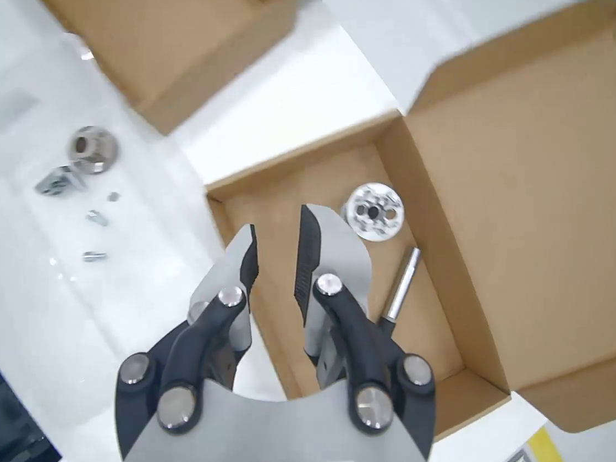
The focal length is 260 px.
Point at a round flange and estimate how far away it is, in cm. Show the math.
Pixel: (373, 210)
Endpoints: (354, 190), (396, 233)
Size in pixels = sqrt((396 - 354)^2 + (233 - 190)^2) = 60 px
Actual size ≈ 6.1 cm
Distance = focal length * actual size / size in pixels = 260 * 6.1 / 60 = 26.4 cm
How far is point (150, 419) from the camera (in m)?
0.061
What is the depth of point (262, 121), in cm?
31.9
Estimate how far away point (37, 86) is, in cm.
24.1
